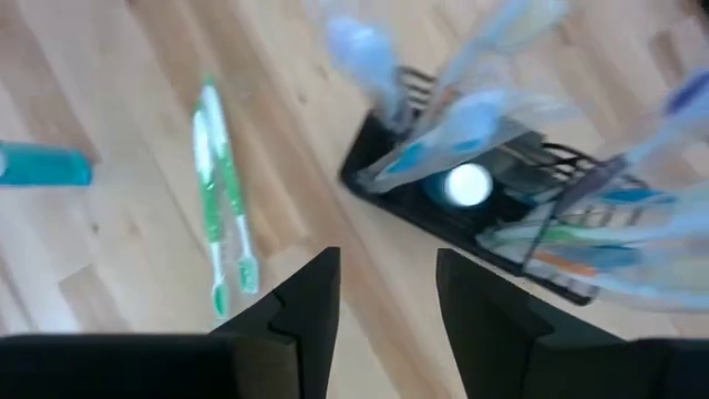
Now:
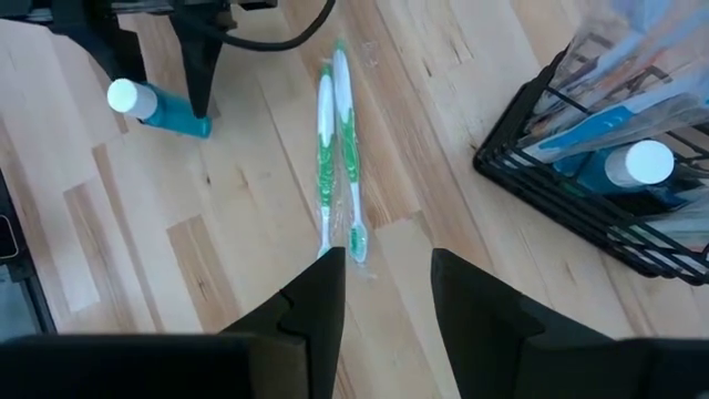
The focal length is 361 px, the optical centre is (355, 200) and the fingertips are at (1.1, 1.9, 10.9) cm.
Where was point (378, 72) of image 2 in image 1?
[251, 103]
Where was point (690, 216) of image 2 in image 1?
[529, 224]
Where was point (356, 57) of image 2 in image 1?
[228, 90]
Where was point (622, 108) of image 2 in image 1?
[422, 143]
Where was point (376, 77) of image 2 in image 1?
[249, 107]
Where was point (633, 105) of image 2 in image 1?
[429, 142]
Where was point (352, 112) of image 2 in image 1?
[229, 146]
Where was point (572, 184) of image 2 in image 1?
[427, 202]
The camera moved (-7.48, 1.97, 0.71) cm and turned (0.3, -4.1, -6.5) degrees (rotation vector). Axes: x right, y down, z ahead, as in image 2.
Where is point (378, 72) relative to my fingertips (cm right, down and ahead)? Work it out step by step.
Same point in image 1: (251, 103)
Lens distortion: small
Corrected for the turn = (251, 103) rotated by (-0.3, 4.1, 6.5) degrees = (290, 97)
Shift in x = 290 - 378 = -88 px
Pixels from centre = 290 - 355 = -65 px
Depth = (focal length * move right - pixels from centre * move ahead) / shift = (361 * (-7.48) - (-65) * 0.71) / (-88) = (-2700.28 - (-46.15)) / (-88) = -2654.13 / (-88) = 30.2 cm
Right of the camera = (x - centre x) * depth / focal length = (378 - 355) * 30.2 / 361 = 1.9 cm
Down from the camera = (y - centre y) * depth / focal length = (72 - 200) * 30.2 / 361 = -10.7 cm
From the fingertips = (right, down, depth) - fingertips = (1.9, -10.7, 30.2) - (1.1, 1.9, 10.9) = (0.8, -12.6, 19.3) cm
Between the fingers? no
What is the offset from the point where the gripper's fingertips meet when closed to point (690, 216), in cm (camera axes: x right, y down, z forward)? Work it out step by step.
Same point in image 1: (529, 224)
Lens distortion: small
Corrected for the turn = (529, 224) rotated by (-0.3, 4.1, 6.5) degrees = (558, 249)
Shift in x = 558 - 690 = -132 px
Pixels from centre = 558 - 355 = 203 px
Depth = (focal length * move right - pixels from centre * move ahead) / shift = (361 * (-7.48) - 203 * 0.71) / (-132) = (-2700.28 - 144.13) / (-132) = -2844.41 / (-132) = 21.5 cm
Right of the camera ~ 20.2 cm
Down from the camera ~ 1.0 cm
From the fingertips = (right, down, depth) - fingertips = (20.2, 1.0, 21.5) - (1.1, 1.9, 10.9) = (19.1, -0.9, 10.6) cm
Between the fingers? no
